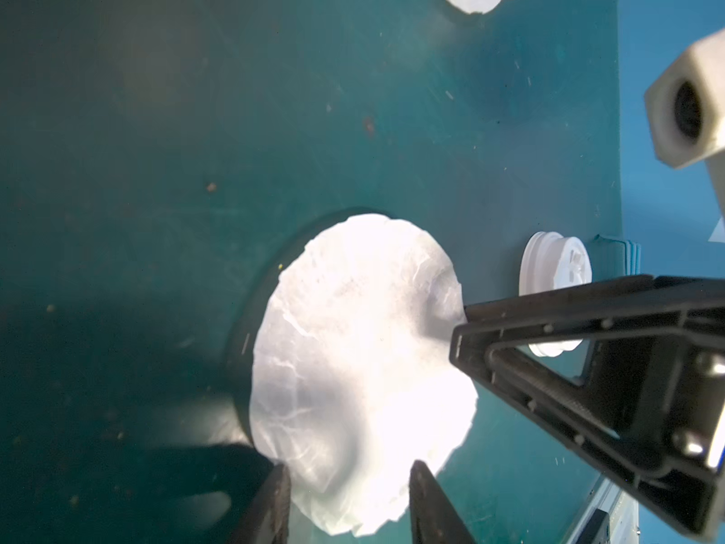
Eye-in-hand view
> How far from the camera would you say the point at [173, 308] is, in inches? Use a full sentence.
The depth of the point at [173, 308] is 3.0 inches.
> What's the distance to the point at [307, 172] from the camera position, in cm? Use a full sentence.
The camera sees the point at [307, 172] at a depth of 10.3 centimeters.
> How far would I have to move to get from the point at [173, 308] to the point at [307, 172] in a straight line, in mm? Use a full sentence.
The segment joining the point at [173, 308] and the point at [307, 172] has a length of 57 millimeters.
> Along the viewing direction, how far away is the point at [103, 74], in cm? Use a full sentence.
The point at [103, 74] has a depth from the camera of 6.9 centimeters.
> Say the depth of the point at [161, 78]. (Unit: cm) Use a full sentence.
The camera is separated from the point at [161, 78] by 7.7 centimeters.
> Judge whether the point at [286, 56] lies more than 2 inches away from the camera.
Yes.
